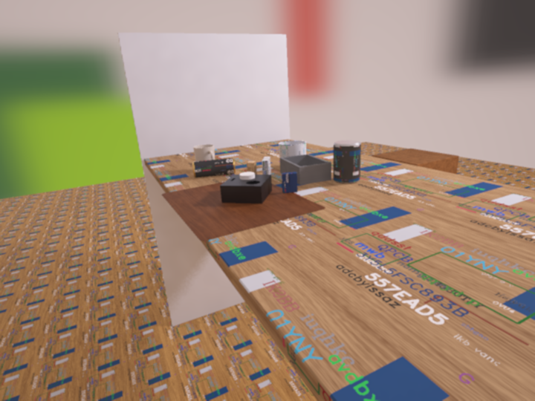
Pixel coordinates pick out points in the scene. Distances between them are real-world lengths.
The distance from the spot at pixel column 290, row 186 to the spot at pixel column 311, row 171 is 105 mm.
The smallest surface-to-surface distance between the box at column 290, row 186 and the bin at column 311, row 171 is 57 mm.
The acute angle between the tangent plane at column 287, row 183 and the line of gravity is 0°.
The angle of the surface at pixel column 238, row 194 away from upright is 0°.
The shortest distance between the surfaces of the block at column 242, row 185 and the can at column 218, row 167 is 166 mm.
